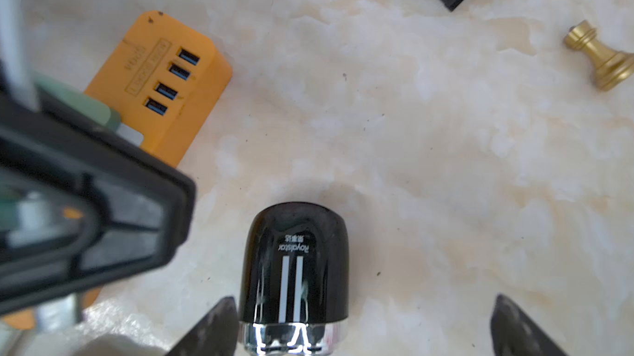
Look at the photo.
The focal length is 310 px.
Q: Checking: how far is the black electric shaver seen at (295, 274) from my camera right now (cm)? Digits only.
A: 15.7
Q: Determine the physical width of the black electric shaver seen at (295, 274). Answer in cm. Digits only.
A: 5.4
